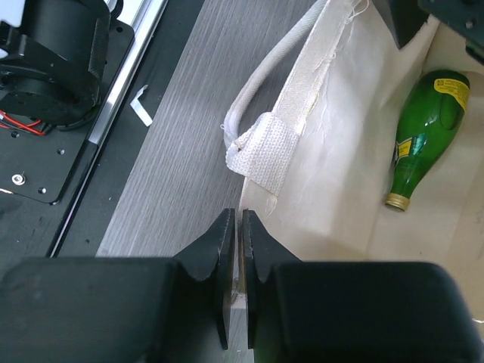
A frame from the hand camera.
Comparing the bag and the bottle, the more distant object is the bottle.
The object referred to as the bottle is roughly 187 millimeters long.
